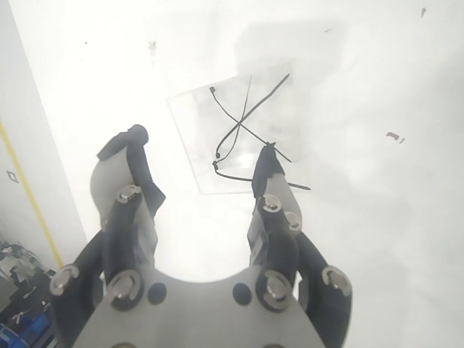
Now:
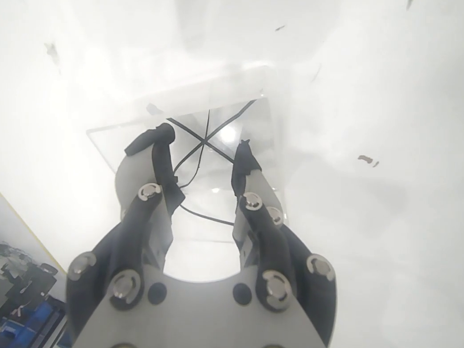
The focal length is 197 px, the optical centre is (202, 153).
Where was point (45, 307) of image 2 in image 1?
[42, 319]
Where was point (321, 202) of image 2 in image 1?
[353, 178]
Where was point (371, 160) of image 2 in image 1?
[398, 137]
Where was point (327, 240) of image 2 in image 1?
[357, 220]
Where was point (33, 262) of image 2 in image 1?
[41, 268]
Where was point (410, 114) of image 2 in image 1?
[429, 96]
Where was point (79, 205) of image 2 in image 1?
hidden
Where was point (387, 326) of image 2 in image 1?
[420, 332]
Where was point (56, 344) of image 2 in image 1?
out of view
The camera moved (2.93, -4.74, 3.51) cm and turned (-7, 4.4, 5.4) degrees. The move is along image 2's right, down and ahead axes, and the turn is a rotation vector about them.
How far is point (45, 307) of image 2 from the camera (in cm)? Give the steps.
Same point in image 1: (42, 319)
Lens distortion: small
With the camera's turn undone = (42, 319) rotated by (7, -4.4, -5.4) degrees = (48, 304)
Parallax in x = 48 − 45 = 3 px, too small to triangulate
Estimated depth ≈ 403.5 cm
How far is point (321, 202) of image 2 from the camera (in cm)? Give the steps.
Same point in image 1: (353, 178)
Lens distortion: small
With the camera's turn undone = (353, 178) rotated by (7, -4.4, -5.4) degrees = (330, 140)
Parallax in y = 140 − 202 = -62 px
Pixels from centre = 140 − 153 = -13 px
Depth = (focal length × move down − pixels from centre × move ahead) ÷ parallax = (197 × (-4.74) − (-13) × 3.51) ÷ (-62) = (-933.78 − (-45.63)) ÷ (-62) = -888.15 ÷ (-62) = 14.3 cm
